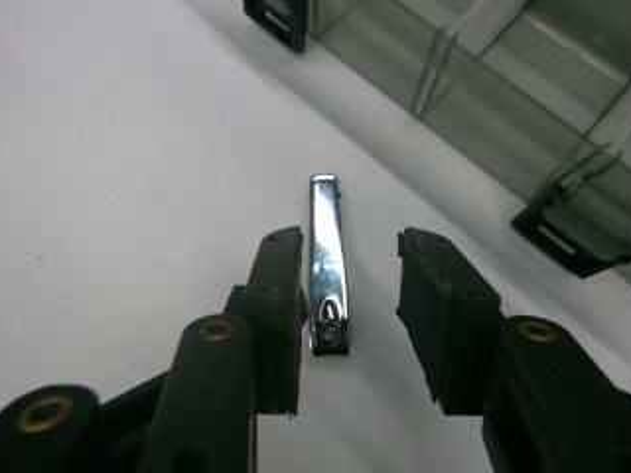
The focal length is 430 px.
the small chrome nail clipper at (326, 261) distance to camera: 123 mm
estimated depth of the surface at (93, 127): 150 mm
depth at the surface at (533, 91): 151 mm
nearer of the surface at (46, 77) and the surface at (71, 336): The surface at (71, 336)
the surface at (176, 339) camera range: 130 mm
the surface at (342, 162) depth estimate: 145 mm
